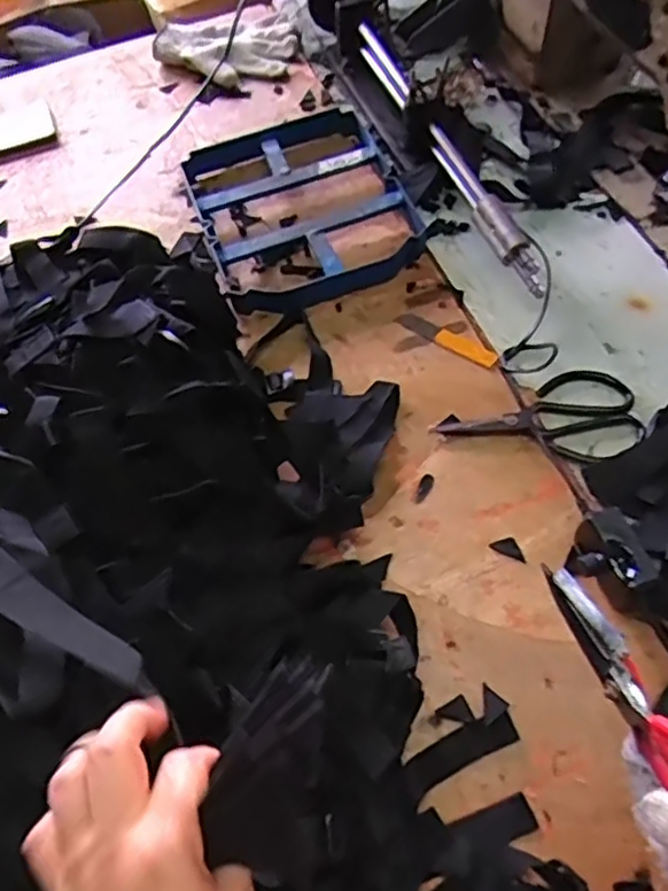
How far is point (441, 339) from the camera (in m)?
0.705
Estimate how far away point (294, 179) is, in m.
0.776
